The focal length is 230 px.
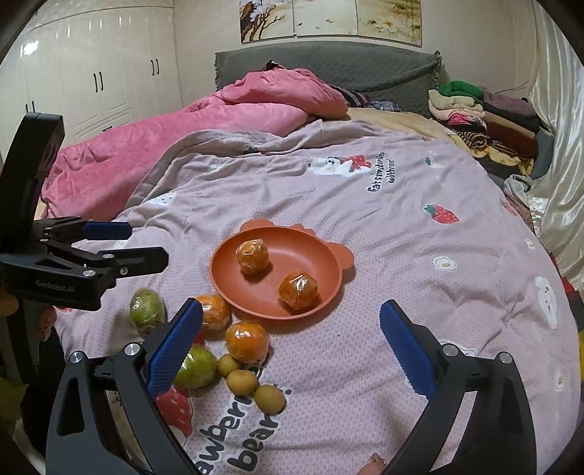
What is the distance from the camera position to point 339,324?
207mm

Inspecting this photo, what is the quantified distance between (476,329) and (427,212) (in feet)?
0.74

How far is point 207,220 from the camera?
0.33m

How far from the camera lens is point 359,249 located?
0.952 ft

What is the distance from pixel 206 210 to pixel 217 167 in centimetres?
16.6

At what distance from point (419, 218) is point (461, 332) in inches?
8.02

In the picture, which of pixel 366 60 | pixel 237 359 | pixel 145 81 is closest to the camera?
pixel 237 359

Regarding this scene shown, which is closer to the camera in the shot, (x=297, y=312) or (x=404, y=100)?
(x=297, y=312)

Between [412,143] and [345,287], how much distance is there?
68.4cm

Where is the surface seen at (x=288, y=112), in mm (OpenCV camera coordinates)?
(-13, -468, 767)

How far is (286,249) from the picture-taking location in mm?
298

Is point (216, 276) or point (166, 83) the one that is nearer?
point (216, 276)

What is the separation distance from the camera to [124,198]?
386 millimetres

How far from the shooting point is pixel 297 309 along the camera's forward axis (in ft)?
0.72

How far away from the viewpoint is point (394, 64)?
134.4cm

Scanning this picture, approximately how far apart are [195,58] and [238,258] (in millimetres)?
2857

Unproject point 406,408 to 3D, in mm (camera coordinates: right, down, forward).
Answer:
(97, 144, 133)

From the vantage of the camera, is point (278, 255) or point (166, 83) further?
point (166, 83)

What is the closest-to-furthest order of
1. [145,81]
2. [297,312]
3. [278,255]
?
[297,312] → [278,255] → [145,81]

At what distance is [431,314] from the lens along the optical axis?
19.9 cm

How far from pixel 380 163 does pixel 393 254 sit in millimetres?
347

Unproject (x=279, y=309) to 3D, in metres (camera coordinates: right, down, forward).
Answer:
(-0.014, 0.077, 0.236)

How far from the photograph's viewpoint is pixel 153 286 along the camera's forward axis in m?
0.25
